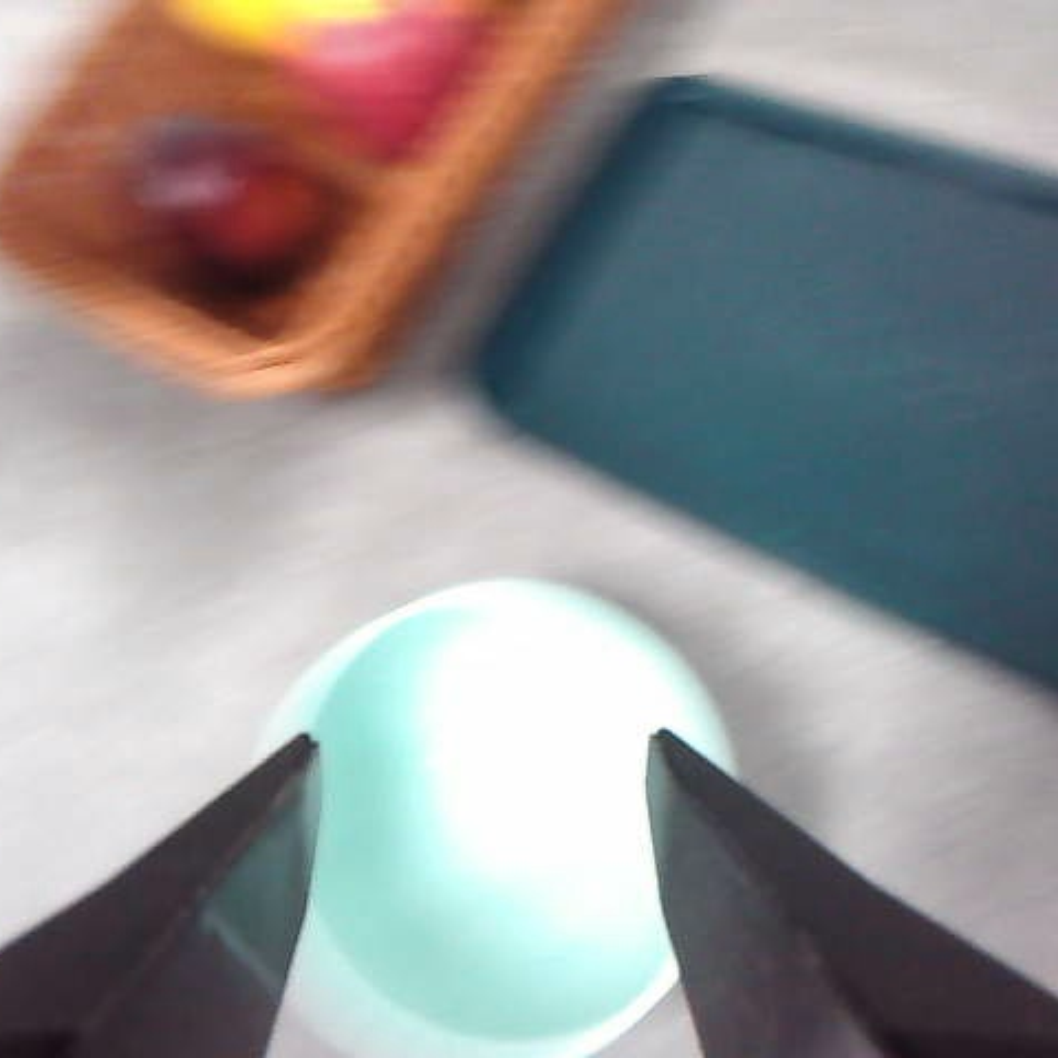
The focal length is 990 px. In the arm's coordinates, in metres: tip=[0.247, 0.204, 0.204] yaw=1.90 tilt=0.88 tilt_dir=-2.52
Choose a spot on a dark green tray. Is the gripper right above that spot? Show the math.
Dark green tray: pixel (873, 351)
Where the gripper would land: (688, 911)
Offset right in the picture ≈ 0.075 m
Offset up in the picture ≈ 0.166 m
Picture right, in the arm's axes = (cos(yaw), sin(yaw)) = (cos(1.90), sin(1.90)) = (-0.323, 0.946)
Picture up, in the arm's axes = (-sin(yaw), cos(yaw)) = (-0.946, -0.323)
Move = offset right × picture right + offset up × picture up = 0.075 × (-0.323, 0.946) + 0.166 × (-0.946, -0.323) = (-0.181, 0.017) m
Goal = tip + move = (0.247, 0.204) + (-0.181, 0.017) = (0.066, 0.221) m
Distance to move = √((-0.181)² + 0.017²) = 0.182 m
Lined up (within 0.02 m)? 0.182 ≥ 0.02, so no
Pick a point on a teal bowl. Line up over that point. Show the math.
Teal bowl: pixel (483, 924)
Where the gripper would land: (688, 911)
Offset right in the picture ≈ -0.060 m
Offset up in the picture ≈ -0.003 m
Picture right, in the arm's axes = (cos(yaw), sin(yaw)) = (cos(1.90), sin(1.90)) = (-0.323, 0.946)
Picture up, in the arm's axes = (-sin(yaw), cos(yaw)) = (-0.946, -0.323)
Move = offset right × picture right + offset up × picture up = -0.060 × (-0.323, 0.946) + (-0.003) × (-0.946, -0.323) = (0.022, -0.056) m
Goal = tip + move = (0.247, 0.204) + (0.022, -0.056) = (0.269, 0.148) m
Distance to move = √(0.022² + (-0.056)²) = 0.060 m
Lined up to begin with (within 0.02 m)? 0.060 ≥ 0.02, so no
